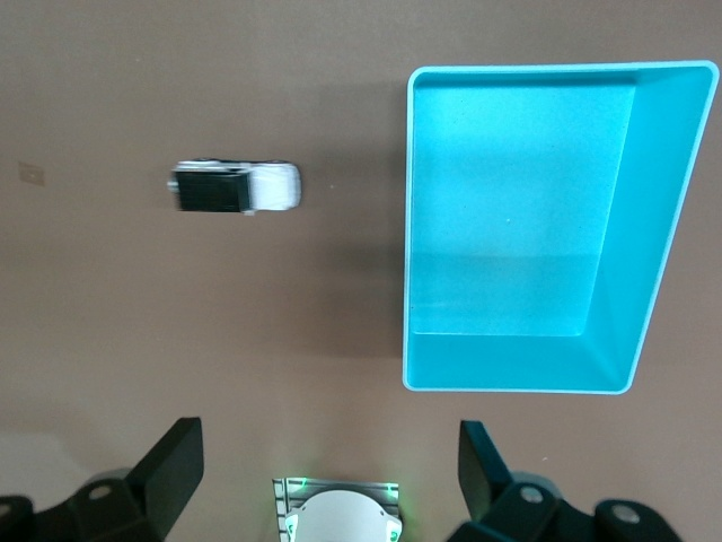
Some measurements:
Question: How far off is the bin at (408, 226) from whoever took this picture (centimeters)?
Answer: Approx. 41.1 cm

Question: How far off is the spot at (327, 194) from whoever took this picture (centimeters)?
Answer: Approx. 49.5 cm

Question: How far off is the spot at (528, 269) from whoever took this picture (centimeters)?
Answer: Approx. 51.8 cm

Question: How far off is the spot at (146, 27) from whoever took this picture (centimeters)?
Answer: Approx. 43.8 cm

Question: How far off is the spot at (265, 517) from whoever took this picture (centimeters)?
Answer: Approx. 71.7 cm

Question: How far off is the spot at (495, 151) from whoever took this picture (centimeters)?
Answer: Approx. 46.7 cm

